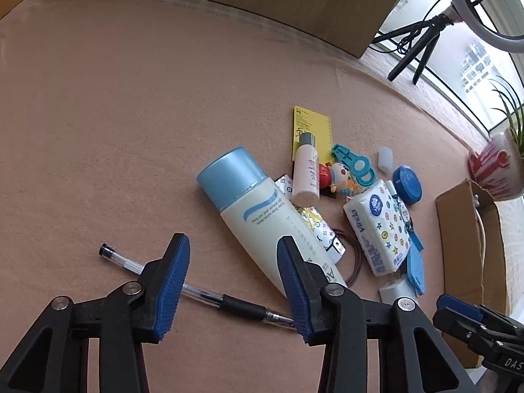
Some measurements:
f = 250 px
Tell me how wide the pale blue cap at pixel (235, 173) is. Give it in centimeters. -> 3.8 centimeters
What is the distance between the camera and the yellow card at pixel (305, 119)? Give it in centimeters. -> 23.8 centimeters
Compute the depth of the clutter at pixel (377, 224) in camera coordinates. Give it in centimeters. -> 17.7 centimeters
